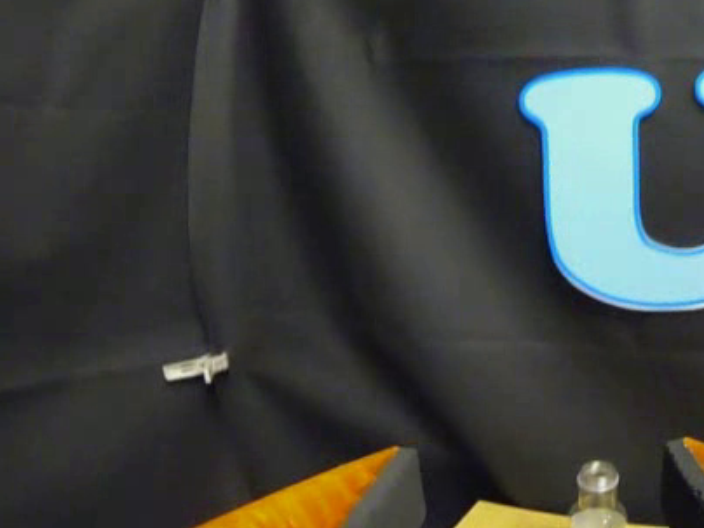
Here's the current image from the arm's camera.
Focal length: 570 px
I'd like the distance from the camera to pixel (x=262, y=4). about 0.751 metres
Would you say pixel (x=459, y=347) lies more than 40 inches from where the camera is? no
